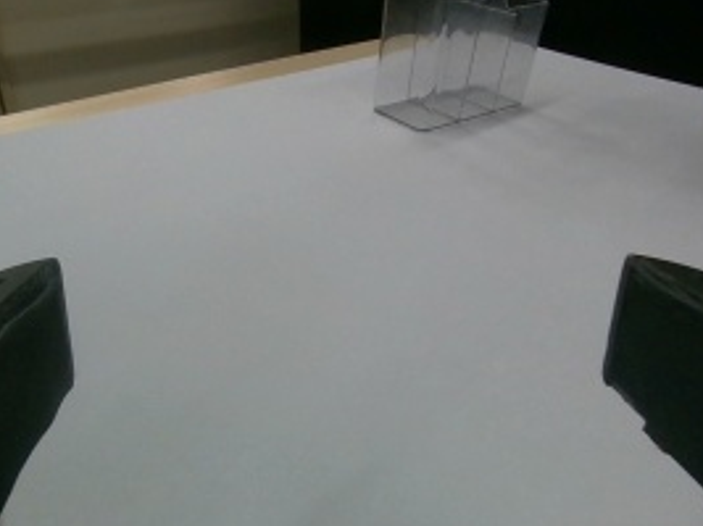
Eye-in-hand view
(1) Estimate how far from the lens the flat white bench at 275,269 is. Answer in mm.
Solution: 286 mm
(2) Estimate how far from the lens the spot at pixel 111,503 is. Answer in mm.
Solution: 175 mm
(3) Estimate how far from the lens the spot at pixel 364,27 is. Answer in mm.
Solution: 1465 mm
